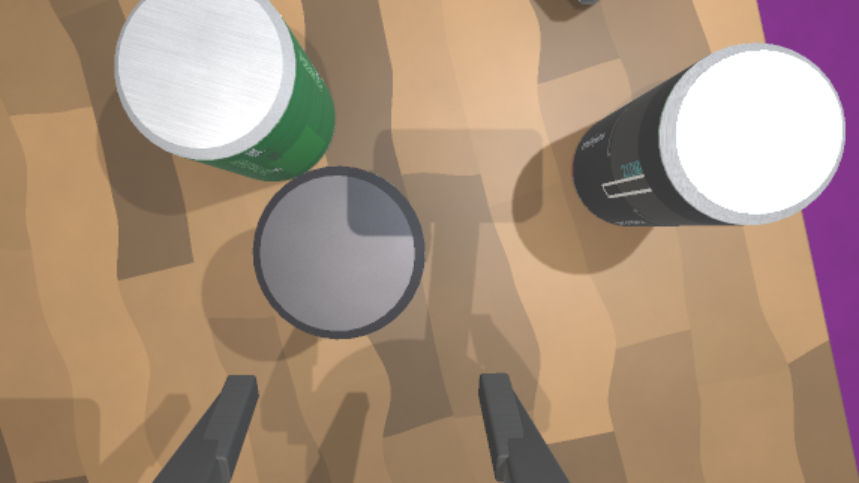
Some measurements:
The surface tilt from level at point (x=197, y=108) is 0 degrees.
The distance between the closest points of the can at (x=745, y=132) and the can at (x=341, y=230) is 92 mm.
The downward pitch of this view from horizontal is 88 degrees.
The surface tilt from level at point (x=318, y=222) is 0 degrees.
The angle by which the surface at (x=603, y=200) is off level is 90 degrees.
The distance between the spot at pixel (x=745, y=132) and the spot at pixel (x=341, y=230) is 150 mm.
